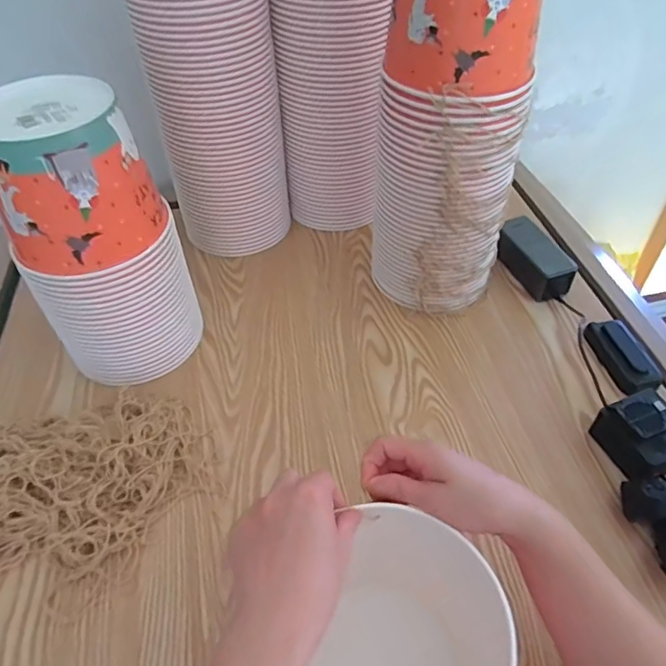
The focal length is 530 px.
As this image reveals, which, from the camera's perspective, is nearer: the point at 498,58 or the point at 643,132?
the point at 498,58

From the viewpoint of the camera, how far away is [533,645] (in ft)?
1.470

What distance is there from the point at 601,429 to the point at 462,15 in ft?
1.422

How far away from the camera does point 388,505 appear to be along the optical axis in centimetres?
39.9

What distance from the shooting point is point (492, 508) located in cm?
37.6

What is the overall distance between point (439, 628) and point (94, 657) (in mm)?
294

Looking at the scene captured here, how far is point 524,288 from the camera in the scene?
73.8 centimetres

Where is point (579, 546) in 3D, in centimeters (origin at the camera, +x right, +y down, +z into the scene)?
(17.1, 14.9, 36.5)

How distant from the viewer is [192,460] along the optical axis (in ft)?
1.873

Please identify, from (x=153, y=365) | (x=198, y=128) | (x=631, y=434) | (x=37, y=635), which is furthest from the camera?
(x=198, y=128)

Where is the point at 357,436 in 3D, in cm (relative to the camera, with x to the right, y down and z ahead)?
(2.8, 11.6, 59.2)

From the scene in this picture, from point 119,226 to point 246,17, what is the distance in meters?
0.300

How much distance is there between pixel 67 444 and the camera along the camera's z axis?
55.2 cm

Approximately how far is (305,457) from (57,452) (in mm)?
249

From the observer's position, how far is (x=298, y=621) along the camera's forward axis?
29.7 centimetres

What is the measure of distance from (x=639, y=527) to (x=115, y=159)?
60.9 centimetres

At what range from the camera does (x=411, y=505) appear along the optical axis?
1.290 ft

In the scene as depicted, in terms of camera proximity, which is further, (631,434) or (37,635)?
(631,434)

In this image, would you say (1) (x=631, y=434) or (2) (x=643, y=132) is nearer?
(1) (x=631, y=434)

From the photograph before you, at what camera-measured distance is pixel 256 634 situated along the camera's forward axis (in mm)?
293

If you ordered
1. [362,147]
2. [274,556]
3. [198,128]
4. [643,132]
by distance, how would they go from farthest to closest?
[643,132], [362,147], [198,128], [274,556]

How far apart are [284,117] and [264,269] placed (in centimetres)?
21.6

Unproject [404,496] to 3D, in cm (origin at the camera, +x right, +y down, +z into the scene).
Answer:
(5.4, 12.2, 39.6)
